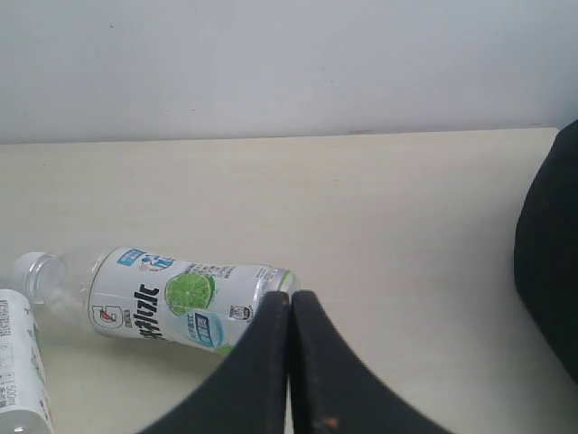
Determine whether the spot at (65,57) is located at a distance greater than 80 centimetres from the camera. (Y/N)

N

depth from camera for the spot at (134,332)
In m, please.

0.315 metres

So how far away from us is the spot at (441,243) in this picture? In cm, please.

45.0 centimetres

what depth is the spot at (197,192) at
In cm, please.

54.1 centimetres

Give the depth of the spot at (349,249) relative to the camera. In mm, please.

446 millimetres

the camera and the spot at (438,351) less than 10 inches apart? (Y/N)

N

